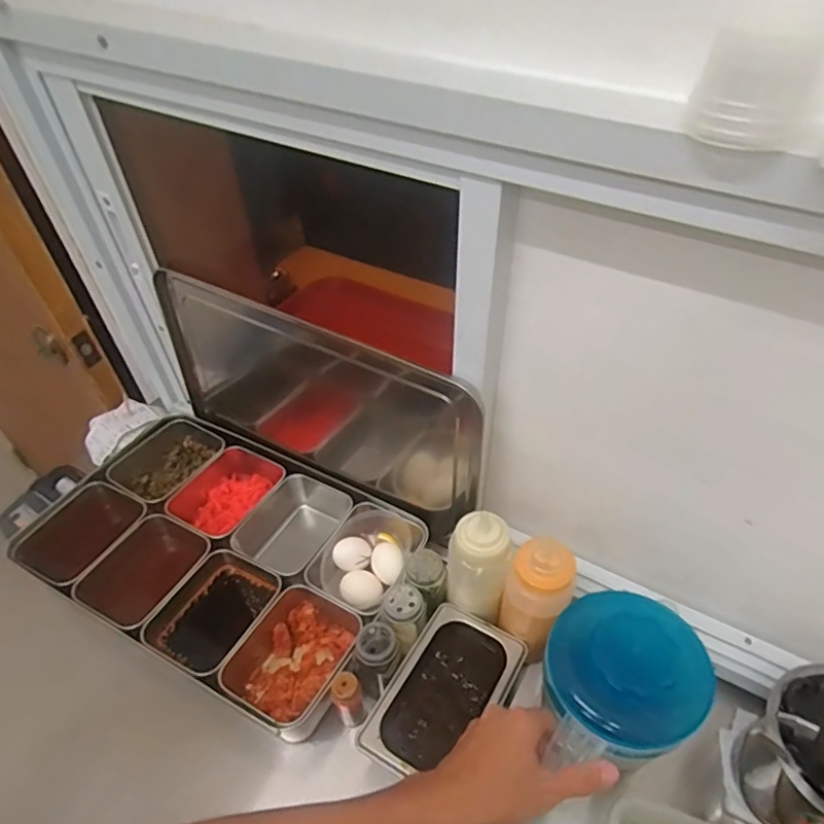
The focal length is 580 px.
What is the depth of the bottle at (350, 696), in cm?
57.6
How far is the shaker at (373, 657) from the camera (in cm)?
58.5
